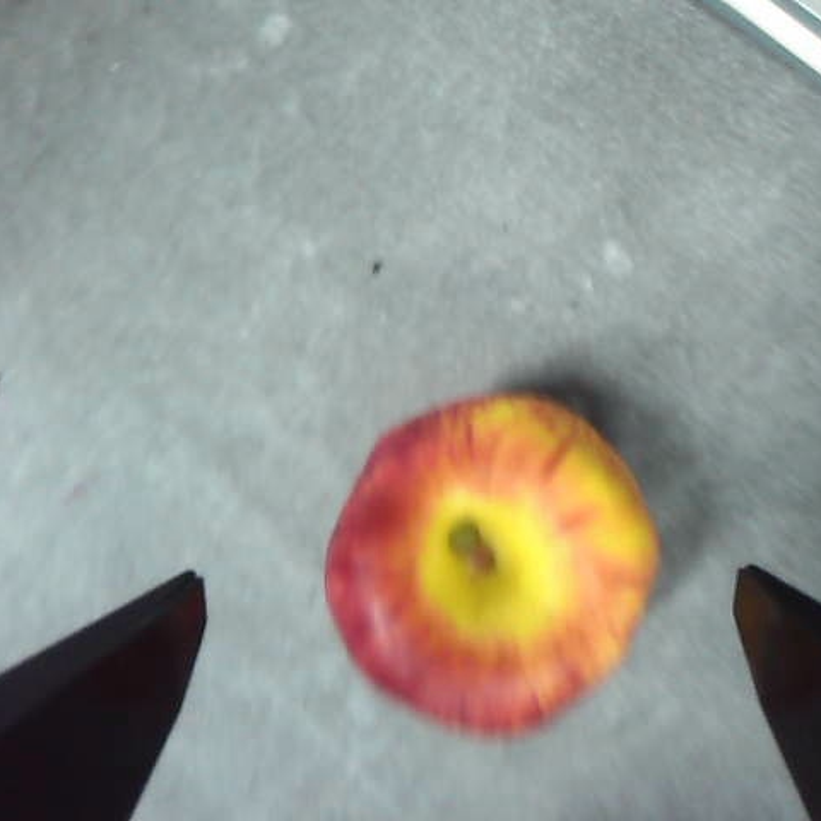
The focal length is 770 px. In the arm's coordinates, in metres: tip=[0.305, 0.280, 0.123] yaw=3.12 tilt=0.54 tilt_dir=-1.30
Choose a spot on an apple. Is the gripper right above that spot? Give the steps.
Apple: at (491, 555)
Going straight down, the gripper lands at: (499, 579)
Gap right in the image ≈ -0.002 m
Gap up in the image ≈ 0.005 m
Image right, in the arm's axes = (cos(yaw), sin(yaw)) = (cos(3.12), sin(3.12)) = (-1.000, 0.022)
Image up, in the arm's axes = (-sin(yaw), cos(yaw)) = (-0.022, -1.000)
Move = gap right × image right + gap up × image up = -0.002 × (-1.000, 0.022) + 0.005 × (-0.022, -1.000) = (0.002, -0.005) m
New position = tip + move = (0.305, 0.280) + (0.002, -0.005) = (0.307, 0.275) m
Distance to move = √(0.002² + (-0.005)²) = 0.005 m
Lined up (within 0.02 m)? 0.005 < 0.02, so yes
